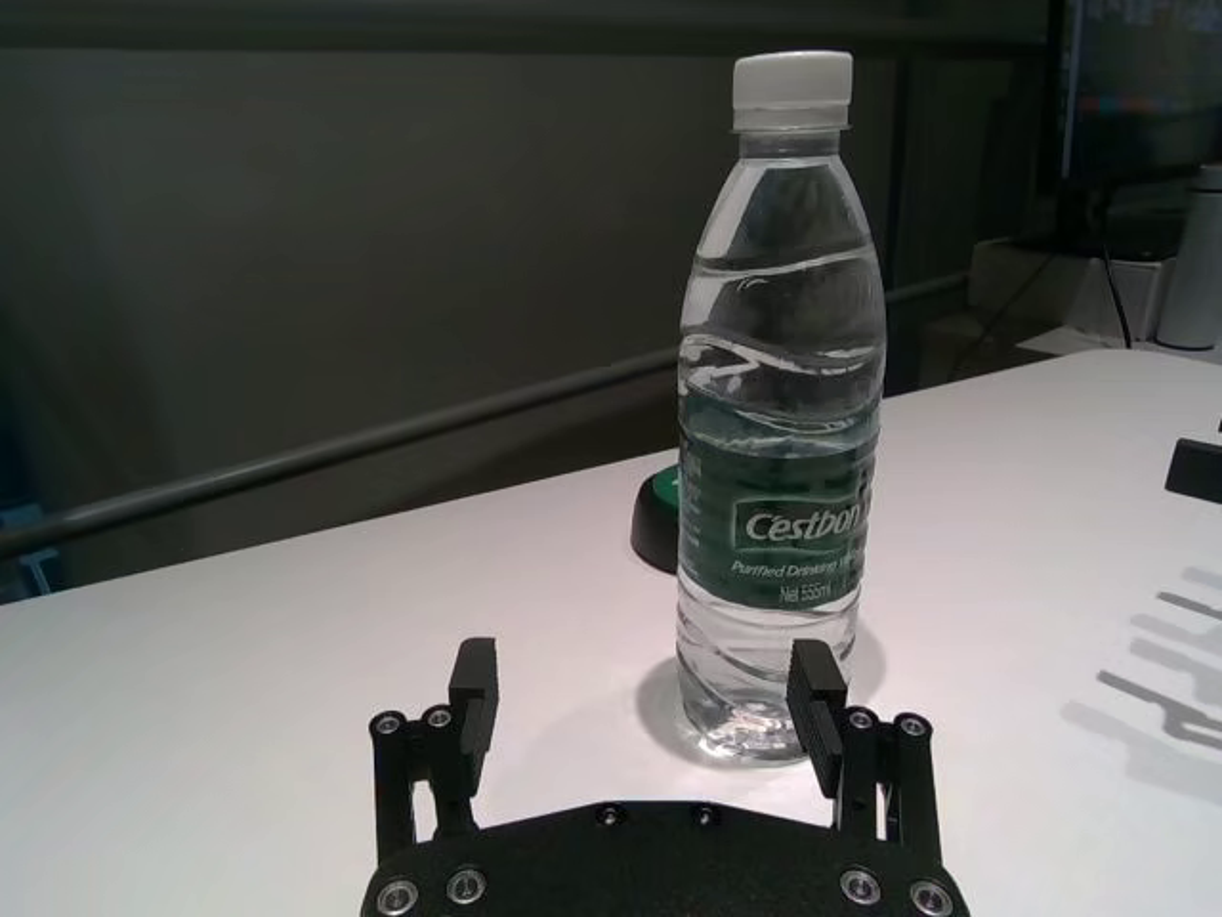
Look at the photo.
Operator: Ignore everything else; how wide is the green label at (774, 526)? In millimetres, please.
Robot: Approx. 59 millimetres
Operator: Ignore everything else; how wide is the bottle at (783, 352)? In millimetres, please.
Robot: Approx. 60 millimetres
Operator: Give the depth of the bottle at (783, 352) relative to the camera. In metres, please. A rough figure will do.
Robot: Approx. 0.21 metres
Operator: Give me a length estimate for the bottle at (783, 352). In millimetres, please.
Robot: Approx. 228 millimetres
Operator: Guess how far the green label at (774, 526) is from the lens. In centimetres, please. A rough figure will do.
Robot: Approx. 23 centimetres
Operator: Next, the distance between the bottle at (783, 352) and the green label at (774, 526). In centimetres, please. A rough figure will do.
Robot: Approx. 5 centimetres
